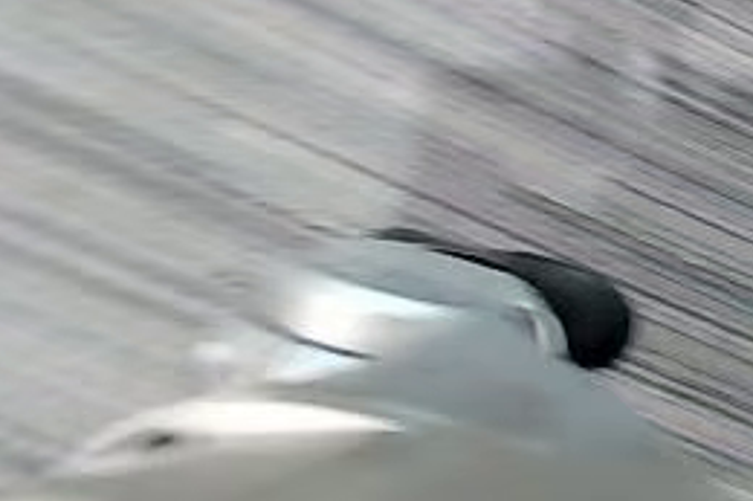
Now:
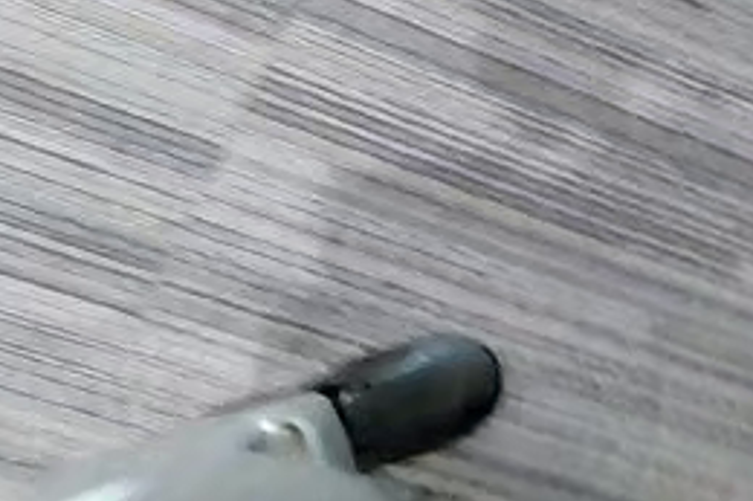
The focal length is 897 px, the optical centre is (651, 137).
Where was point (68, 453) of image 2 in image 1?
[414, 43]
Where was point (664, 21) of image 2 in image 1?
out of view
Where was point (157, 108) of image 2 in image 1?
out of view
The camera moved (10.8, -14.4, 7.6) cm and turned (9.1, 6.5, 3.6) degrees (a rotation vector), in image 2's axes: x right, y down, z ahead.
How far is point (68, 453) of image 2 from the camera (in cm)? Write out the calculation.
In image 1: (414, 43)
Lens distortion: small
With the camera's turn undone = (414, 43) rotated by (-9.1, -6.5, -3.6) degrees = (301, 204)
Shift in y = 204 − 453 = -249 px
Pixels from centre = 204 − 137 = 67 px
Depth = (focal length × move down − pixels from centre × move ahead) / shift = (897 × (-14.4) − 67 × 7.6) / (-249) = (-12916.8 − 509.2) / (-249) = -13426 / (-249) = 53.9 cm
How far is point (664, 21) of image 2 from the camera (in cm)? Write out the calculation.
In image 1: out of view, so can't triangulate
Estimated depth ≈ 72.2 cm
